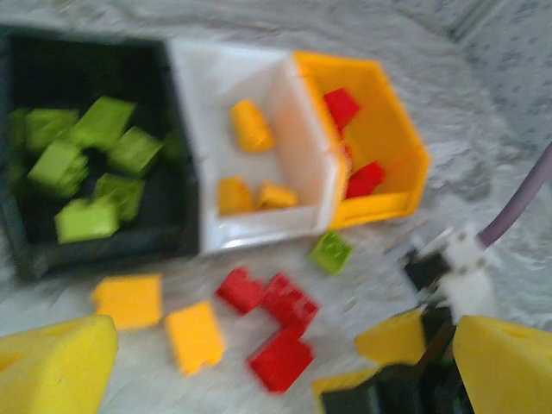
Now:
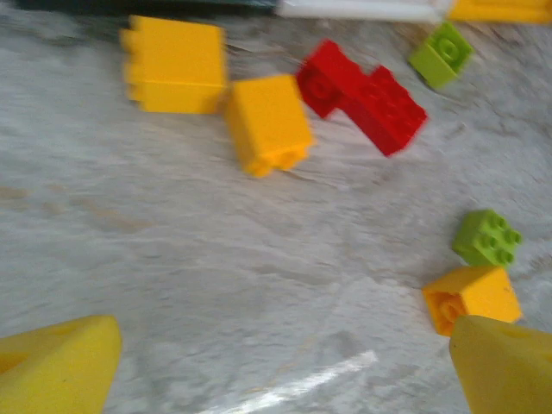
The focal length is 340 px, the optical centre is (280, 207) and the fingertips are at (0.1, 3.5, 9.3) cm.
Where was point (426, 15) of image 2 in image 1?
[311, 233]
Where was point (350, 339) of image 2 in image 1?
out of view
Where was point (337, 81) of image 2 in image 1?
[242, 299]
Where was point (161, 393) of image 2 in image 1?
out of view
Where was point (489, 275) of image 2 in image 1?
out of view
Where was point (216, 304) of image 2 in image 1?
out of view
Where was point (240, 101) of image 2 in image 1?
[171, 328]
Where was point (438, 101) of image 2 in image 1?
[334, 283]
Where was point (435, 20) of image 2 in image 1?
[318, 234]
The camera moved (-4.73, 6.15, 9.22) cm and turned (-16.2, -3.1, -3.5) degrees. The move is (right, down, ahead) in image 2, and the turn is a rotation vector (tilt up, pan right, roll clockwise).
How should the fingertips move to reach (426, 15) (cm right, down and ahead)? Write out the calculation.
In image 1: (311, 233)
Lens distortion: small
Corrected for the turn = (311, 233) rotated by (16.2, 3.1, 3.5) degrees = (332, 138)
Parallax in y = 138 - 15 = 123 px
Pixels from centre = 138 - 207 = -69 px
Depth = (focal length * move down - pixels from centre * move ahead) / parallax = (340 * 6.15 - (-69) * 9.22) / 123 = (2091 - (-636.18)) / 123 = 2727.18 / 123 = 22.2 cm
Right of the camera ~ 9.7 cm
Down from the camera ~ -12.8 cm
Offset = (right, down, depth) - fingertips = (9.7, -12.8, 22.2) - (0.1, 3.5, 9.3) = (9.6, -16.3, 12.9) cm
Would the fingertips close on that exact spot? no
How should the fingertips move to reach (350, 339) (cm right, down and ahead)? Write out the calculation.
In image 1: out of view, so can't triangulate
Depth by eye ~ 19.2 cm
Right of the camera = (x - centre x) * depth / focal length = (350 - 280) * 19.2 / 340 = 4.0 cm
Down from the camera = (y - centre y) * depth / focal length = (339 - 207) * 19.2 / 340 = 7.5 cm
Offset = (right, down, depth) - fingertips = (4.0, 7.5, 19.2) - (0.1, 3.5, 9.3) = (3.9, 4.0, 9.9) cm
Would the fingertips close on that exact spot? no
